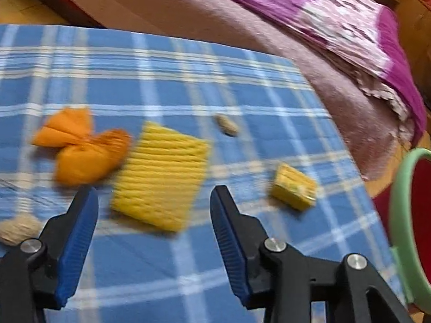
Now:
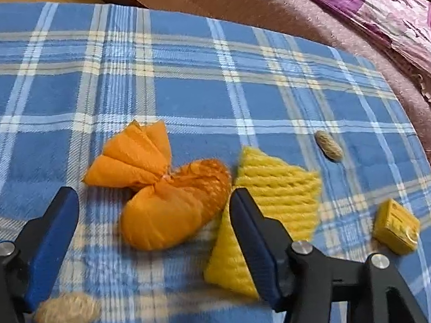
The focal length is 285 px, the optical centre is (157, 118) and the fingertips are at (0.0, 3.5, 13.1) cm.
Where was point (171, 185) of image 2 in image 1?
[89, 143]
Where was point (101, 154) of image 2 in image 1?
[44, 126]
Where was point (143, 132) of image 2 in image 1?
[73, 113]
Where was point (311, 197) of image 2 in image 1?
[201, 157]
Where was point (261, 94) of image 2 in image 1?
[170, 88]
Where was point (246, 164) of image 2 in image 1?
[144, 132]
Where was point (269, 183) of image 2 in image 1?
[163, 145]
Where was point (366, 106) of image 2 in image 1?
[273, 95]
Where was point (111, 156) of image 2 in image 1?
[50, 127]
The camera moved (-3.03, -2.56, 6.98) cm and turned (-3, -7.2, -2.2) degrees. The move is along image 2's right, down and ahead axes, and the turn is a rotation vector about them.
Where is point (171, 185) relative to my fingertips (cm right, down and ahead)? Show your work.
Match in image 1: (89, 143)
Lens distortion: small
Without the rotation = (89, 143) rotated by (3, 7.2, 2.2) degrees = (125, 126)
Parallax in y = 126 - 185 = -59 px
Pixels from centre = 126 - 118 = 8 px
Depth = (focal length × move down - pixels from centre × move ahead) / parallax = (285 × (-2.56) - 8 × 6.98) / (-59) = (-729.6 - 55.84) / (-59) = -785.44 / (-59) = 13.3 cm
Right of the camera = (x - centre x) × depth / focal length = (171 - 157) × 13.3 / 285 = 0.7 cm
Down from the camera = (y - centre y) × depth / focal length = (185 - 118) × 13.3 / 285 = 3.1 cm
From the fingertips = (right, down, depth) - fingertips = (0.7, 3.1, 13.3) - (0.0, 3.5, 13.1) = (0.7, -0.4, 0.2) cm
Would the fingertips close on that exact spot? yes
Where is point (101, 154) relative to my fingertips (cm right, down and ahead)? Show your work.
Match in image 1: (44, 126)
Lens distortion: small
Without the rotation = (44, 126) rotated by (3, 7.2, 2.2) degrees = (84, 108)
Parallax in y = 108 - 154 = -46 px
Pixels from centre = 108 - 118 = -10 px
Depth = (focal length × move down - pixels from centre × move ahead) / parallax = (285 × (-2.56) - (-10) × 6.98) / (-46) = (-729.6 - (-69.8)) / (-46) = -659.8 / (-46) = 14.3 cm
Right of the camera = (x - centre x) × depth / focal length = (101 - 157) × 14.3 / 285 = -2.8 cm
Down from the camera = (y - centre y) × depth / focal length = (154 - 118) × 14.3 / 285 = 1.8 cm
From the fingertips = (right, down, depth) - fingertips = (-2.8, 1.8, 14.3) - (0.0, 3.5, 13.1) = (-2.8, -1.7, 1.2) cm
Would the fingertips close on that exact spot? no
